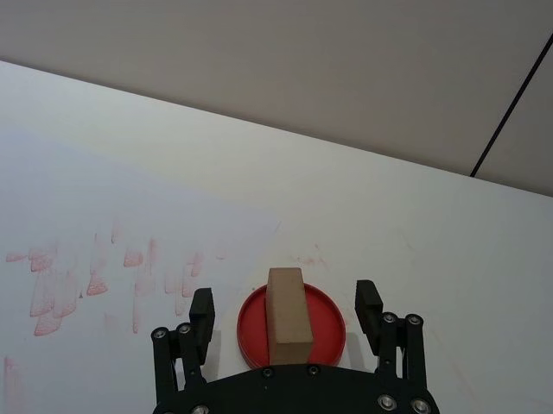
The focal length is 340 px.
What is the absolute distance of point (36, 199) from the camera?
0.26 meters

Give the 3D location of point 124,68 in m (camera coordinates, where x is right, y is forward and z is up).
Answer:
(-0.190, 0.417, 0.172)

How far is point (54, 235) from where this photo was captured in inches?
9.41

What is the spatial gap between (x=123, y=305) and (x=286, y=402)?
5.71 inches

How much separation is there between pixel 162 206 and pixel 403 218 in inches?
7.83

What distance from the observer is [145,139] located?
1.086ft

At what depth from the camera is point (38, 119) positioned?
0.35 meters

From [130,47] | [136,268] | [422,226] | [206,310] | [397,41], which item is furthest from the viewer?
[130,47]

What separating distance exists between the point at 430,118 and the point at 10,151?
1.354 ft

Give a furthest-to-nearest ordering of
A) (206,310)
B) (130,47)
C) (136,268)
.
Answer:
(130,47) → (136,268) → (206,310)

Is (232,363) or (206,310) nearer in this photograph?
(206,310)

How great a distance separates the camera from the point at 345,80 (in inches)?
14.12

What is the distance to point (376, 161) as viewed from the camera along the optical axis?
33.3cm

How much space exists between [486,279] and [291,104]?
0.849 ft

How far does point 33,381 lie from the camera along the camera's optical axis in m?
0.17

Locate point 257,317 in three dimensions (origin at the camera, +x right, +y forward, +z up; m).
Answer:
(-0.012, 0.196, -0.064)

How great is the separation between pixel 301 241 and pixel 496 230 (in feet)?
0.57

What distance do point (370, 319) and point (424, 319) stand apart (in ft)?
0.30

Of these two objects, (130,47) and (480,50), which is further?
(130,47)

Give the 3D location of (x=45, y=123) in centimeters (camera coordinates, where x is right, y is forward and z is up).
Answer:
(-23.7, 34.3, 8.5)

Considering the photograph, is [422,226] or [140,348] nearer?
[140,348]

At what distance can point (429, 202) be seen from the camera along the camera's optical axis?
11.99 inches

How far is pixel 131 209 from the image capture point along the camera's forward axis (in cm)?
26.3
